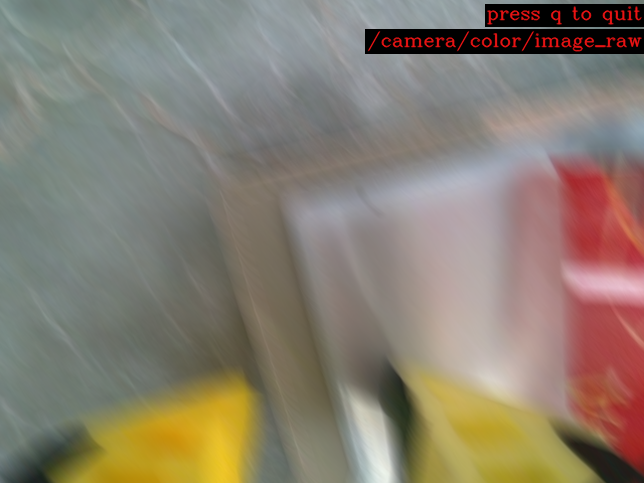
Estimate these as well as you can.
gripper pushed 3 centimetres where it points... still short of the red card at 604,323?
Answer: Nope.
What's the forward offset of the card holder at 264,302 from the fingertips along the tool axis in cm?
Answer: About 0.7 centimetres.
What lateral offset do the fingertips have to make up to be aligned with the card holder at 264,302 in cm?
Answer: 1.4 centimetres left.
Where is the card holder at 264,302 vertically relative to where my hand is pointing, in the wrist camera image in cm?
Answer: 2.0 centimetres up.
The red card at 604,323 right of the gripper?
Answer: Yep.
